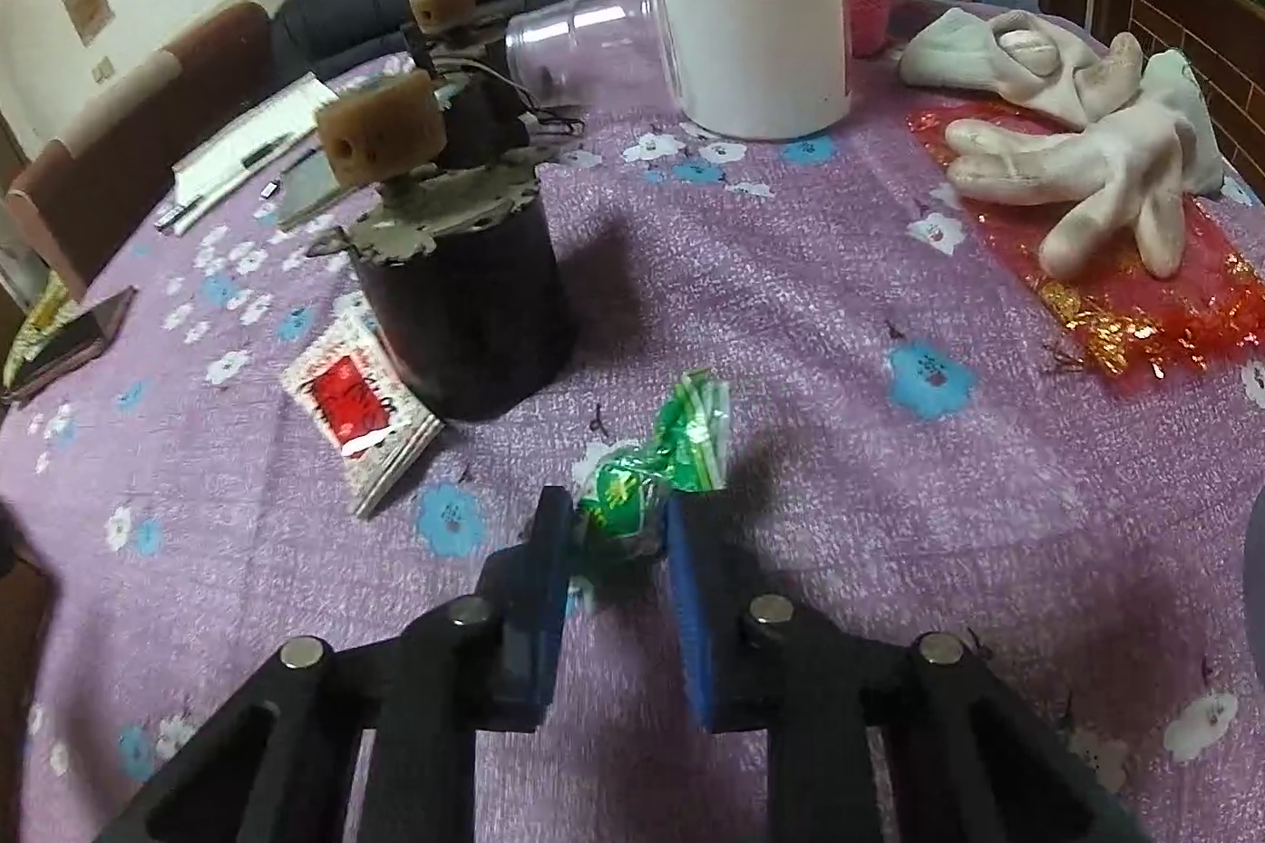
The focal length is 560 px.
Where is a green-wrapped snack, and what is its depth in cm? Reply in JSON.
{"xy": [686, 456], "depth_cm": 11.2}
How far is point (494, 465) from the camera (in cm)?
15.0
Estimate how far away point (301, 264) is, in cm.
25.4
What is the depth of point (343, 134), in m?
0.12
